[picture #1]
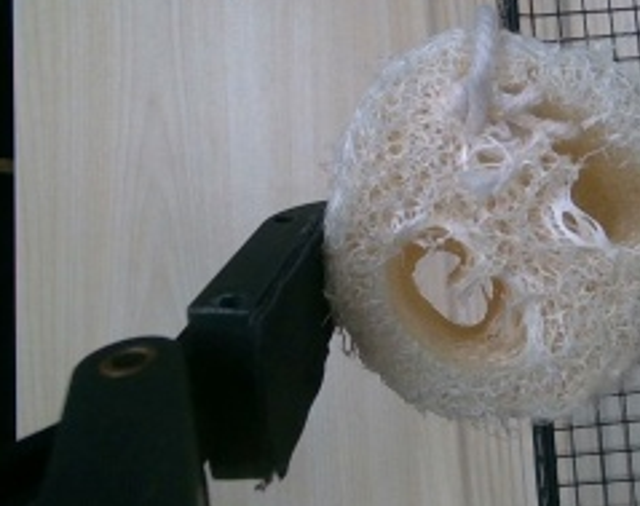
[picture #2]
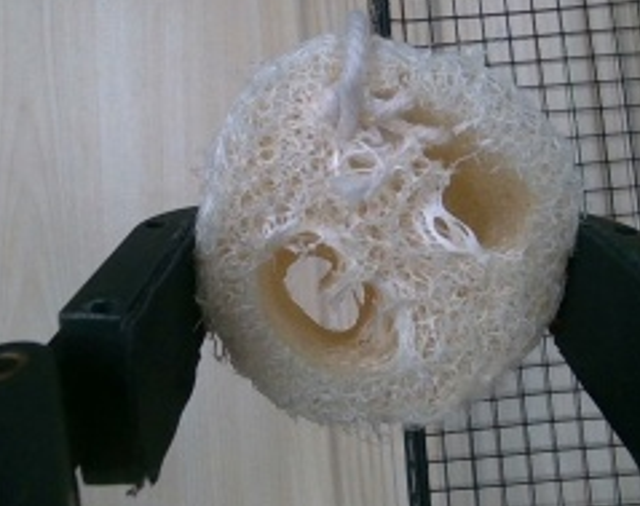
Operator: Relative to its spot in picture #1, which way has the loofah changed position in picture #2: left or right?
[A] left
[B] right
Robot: [A] left
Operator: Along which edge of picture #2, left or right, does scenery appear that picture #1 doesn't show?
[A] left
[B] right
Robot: [B] right
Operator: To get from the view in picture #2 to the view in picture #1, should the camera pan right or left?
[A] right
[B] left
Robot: [B] left
